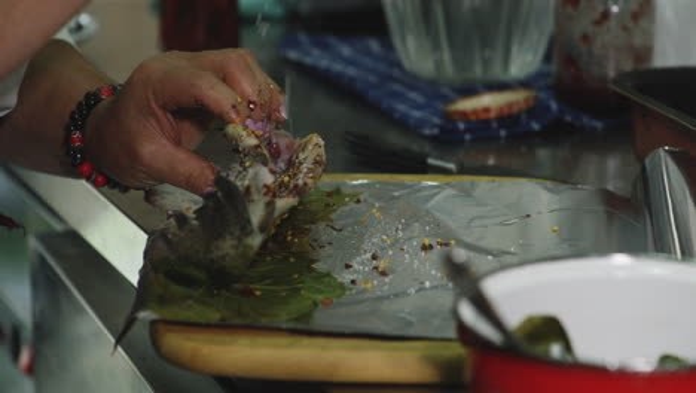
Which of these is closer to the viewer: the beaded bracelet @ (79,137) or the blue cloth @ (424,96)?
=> The beaded bracelet.
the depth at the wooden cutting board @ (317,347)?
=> 94.3 centimeters.
